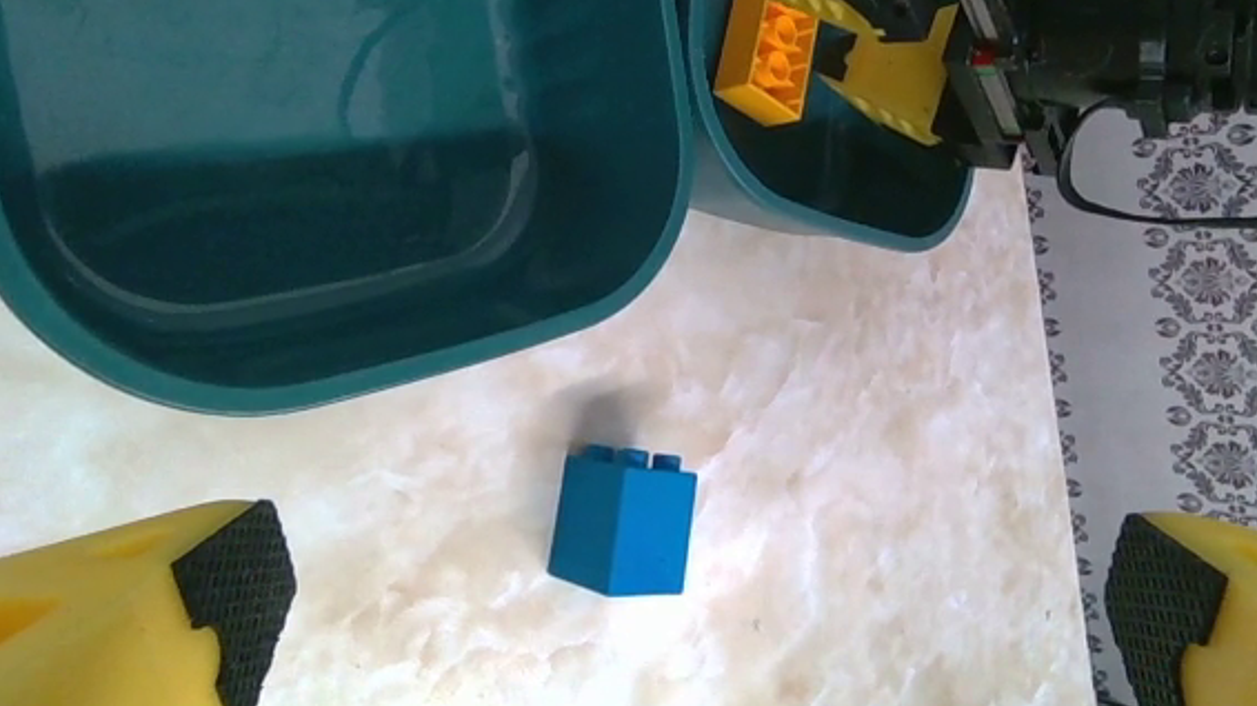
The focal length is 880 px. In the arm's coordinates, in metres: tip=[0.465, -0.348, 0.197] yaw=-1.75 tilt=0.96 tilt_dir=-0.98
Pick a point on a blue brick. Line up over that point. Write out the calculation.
Blue brick: pixel (625, 507)
Going straight down, the gripper lands at: (193, 441)
Offset right in the picture ≈ 0.113 m
Offset up in the picture ≈ -0.024 m
Picture right, in the arm's axes = (cos(yaw), sin(yaw)) = (cos(-1.75), sin(-1.75)) = (-0.178, -0.984)
Picture up, in the arm's axes = (-sin(yaw), cos(yaw)) = (0.984, -0.178)
Move = offset right · picture right + offset up · picture up = 0.113 · (-0.178, -0.984) + (-0.024) · (0.984, -0.178) = (-0.044, -0.107) m
New position = tip + move = (0.465, -0.348) + (-0.044, -0.107) = (0.421, -0.455) m
Distance to move = √((-0.044)² + (-0.107)²) = 0.116 m
Lined up to begin with (within 0.02 m)? 0.116 ≥ 0.02, so no
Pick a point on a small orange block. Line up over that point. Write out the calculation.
Small orange block: pixel (762, 74)
Going straight down, the gripper lands at: (193, 441)
Offset right in the picture ≈ 0.180 m
Offset up in the picture ≈ 0.130 m
Picture right, in the arm's axes = (cos(yaw), sin(yaw)) = (cos(-1.75), sin(-1.75)) = (-0.178, -0.984)
Picture up, in the arm's axes = (-sin(yaw), cos(yaw)) = (0.984, -0.178)
Move = offset right · picture right + offset up · picture up = 0.180 · (-0.178, -0.984) + 0.130 · (0.984, -0.178) = (0.096, -0.200) m
New position = tip + move = (0.465, -0.348) + (0.096, -0.200) = (0.561, -0.548) m
Distance to move = √(0.096² + (-0.200)²) = 0.222 m
Lined up to begin with (within 0.02 m)? 0.222 ≥ 0.02, so no
